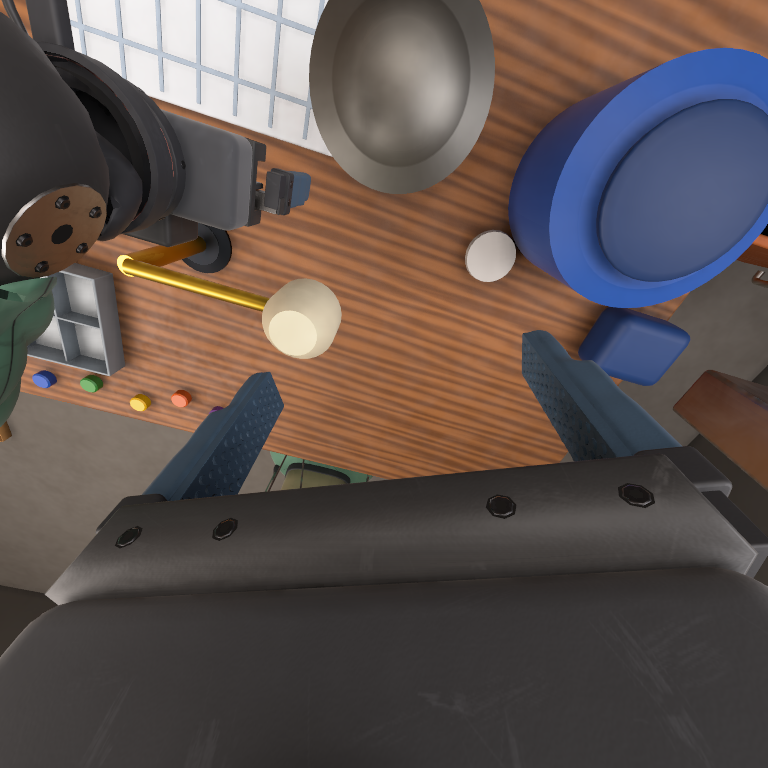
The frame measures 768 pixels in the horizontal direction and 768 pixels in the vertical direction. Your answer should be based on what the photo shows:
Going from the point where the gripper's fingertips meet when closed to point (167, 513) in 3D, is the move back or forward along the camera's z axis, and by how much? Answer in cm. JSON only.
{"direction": "back", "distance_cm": 8.2}

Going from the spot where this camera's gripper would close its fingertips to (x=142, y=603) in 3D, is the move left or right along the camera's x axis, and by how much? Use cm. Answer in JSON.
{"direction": "left", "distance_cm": 4.3}

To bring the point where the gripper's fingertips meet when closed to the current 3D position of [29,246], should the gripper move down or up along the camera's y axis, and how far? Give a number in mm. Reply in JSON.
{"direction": "up", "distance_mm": 37}

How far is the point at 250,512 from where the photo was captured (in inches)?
2.60

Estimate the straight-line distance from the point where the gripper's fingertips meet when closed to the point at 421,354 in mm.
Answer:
523

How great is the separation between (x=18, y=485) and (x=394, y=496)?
2.976m

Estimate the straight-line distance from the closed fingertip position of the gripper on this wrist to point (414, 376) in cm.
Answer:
54.5

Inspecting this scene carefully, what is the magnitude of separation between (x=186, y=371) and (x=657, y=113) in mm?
815

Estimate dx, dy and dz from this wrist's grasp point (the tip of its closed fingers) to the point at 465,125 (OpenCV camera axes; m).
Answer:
(0.068, -0.222, 0.146)

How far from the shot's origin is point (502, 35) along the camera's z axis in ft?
1.416

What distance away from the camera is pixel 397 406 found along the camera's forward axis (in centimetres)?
73.5

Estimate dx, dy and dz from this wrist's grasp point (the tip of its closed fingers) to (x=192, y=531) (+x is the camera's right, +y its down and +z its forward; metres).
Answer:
(-0.041, 0.034, -0.088)

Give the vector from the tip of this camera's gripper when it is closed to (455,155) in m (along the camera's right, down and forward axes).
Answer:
(0.062, -0.206, 0.161)

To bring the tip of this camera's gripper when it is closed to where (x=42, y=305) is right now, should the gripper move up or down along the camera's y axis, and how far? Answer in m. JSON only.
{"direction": "up", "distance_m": 0.025}

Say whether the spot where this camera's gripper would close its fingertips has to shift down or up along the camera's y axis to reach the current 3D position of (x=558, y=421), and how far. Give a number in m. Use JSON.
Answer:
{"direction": "down", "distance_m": 0.018}

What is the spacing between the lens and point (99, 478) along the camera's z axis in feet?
6.383

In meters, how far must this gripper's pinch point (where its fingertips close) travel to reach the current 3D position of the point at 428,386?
0.559

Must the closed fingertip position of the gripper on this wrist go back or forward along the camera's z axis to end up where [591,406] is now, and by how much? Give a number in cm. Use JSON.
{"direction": "back", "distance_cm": 6.0}

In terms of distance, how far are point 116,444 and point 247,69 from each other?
1974mm

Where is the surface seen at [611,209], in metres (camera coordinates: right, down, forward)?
(0.231, -0.177, 0.344)
